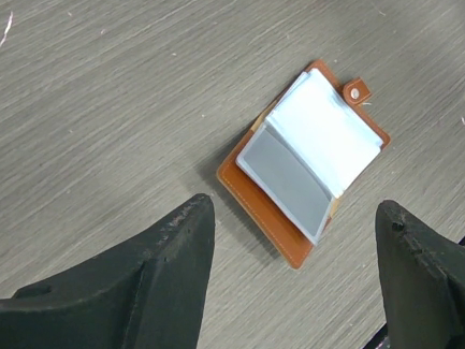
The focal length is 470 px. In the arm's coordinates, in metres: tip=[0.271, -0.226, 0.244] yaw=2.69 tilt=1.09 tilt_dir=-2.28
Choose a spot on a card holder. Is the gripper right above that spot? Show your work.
Card holder: at (286, 236)
Going straight down, the gripper lands at: (164, 212)
Offset right in the picture ≈ 0.087 m
Offset up in the picture ≈ -0.018 m
Picture right, in the arm's axes = (cos(yaw), sin(yaw)) = (cos(2.69), sin(2.69)) = (-0.900, 0.436)
Picture up, in the arm's axes = (-sin(yaw), cos(yaw)) = (-0.436, -0.900)
Move = offset right × picture right + offset up × picture up = 0.087 × (-0.900, 0.436) + (-0.018) × (-0.436, -0.900) = (-0.070, 0.054) m
Goal = tip + move = (0.271, -0.226) + (-0.070, 0.054) = (0.201, -0.172) m
Distance to move = √((-0.070)² + 0.054²) = 0.088 m
Lined up (within 0.02 m)? 0.088 ≥ 0.02, so no
